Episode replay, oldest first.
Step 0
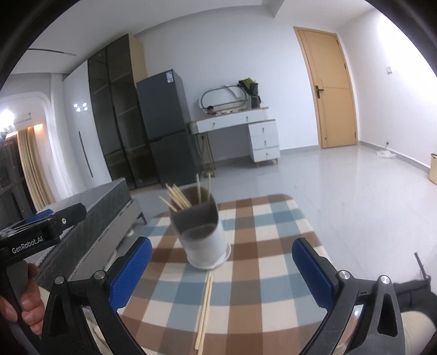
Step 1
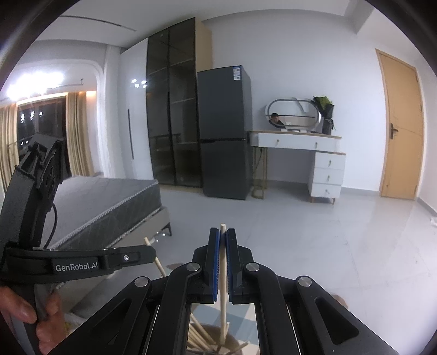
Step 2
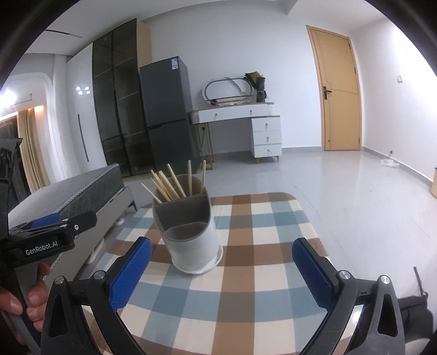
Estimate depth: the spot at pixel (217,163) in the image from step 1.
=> Roughly 5.7 ft.
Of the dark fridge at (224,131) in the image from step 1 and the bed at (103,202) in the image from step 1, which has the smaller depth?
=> Looks like the bed.
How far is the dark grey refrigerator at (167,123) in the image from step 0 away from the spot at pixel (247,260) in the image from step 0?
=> Somewhere around 5.8 ft.
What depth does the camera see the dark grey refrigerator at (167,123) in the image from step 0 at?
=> 5.6 ft from the camera.
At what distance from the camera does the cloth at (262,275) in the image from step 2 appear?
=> Roughly 1.0 ft from the viewpoint.
